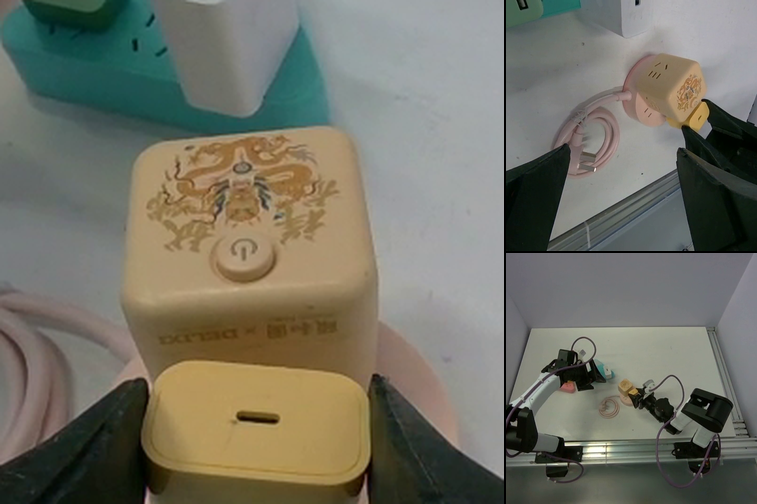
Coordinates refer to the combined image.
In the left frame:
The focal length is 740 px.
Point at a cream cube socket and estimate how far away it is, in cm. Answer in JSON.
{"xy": [249, 249], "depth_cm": 16.0}
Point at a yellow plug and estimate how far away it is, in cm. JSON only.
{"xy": [254, 427], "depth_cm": 13.7}
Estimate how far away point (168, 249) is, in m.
0.165
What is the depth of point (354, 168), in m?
0.178
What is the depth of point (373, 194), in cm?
29.1
